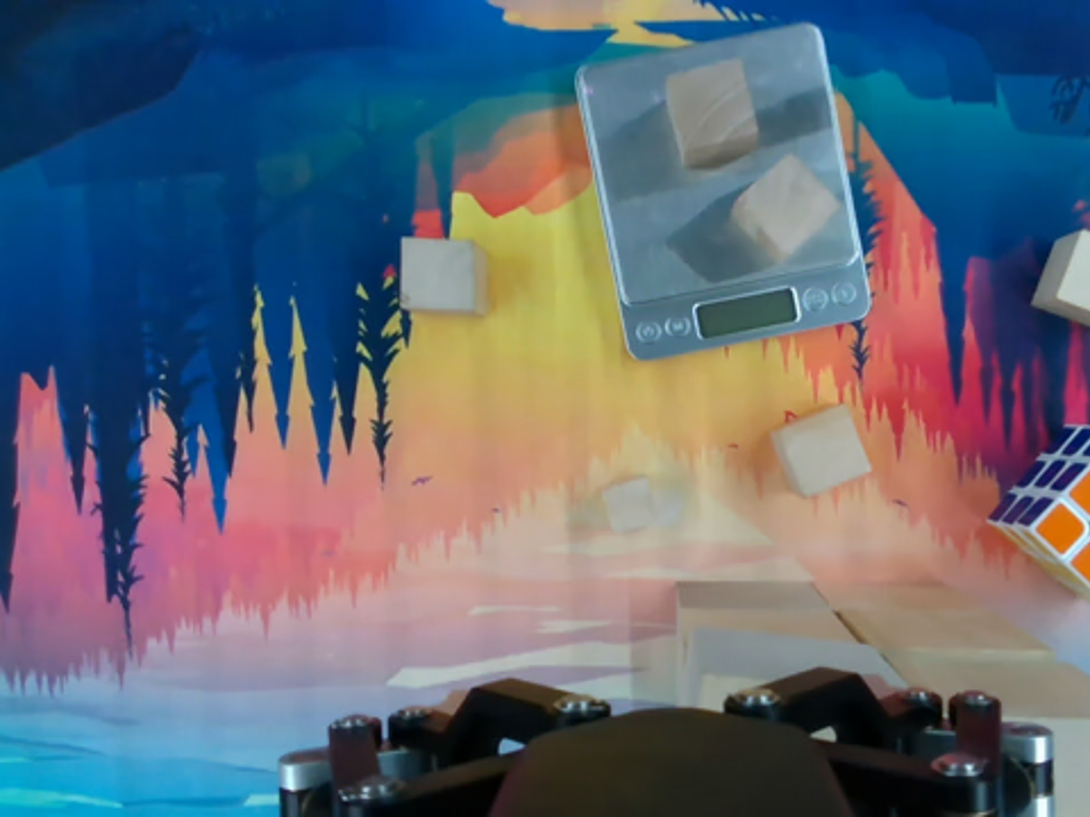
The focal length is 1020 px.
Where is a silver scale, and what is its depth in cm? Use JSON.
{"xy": [707, 296], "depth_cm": 43.6}
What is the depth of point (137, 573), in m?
0.45
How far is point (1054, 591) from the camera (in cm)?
45.2
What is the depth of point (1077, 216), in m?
0.45
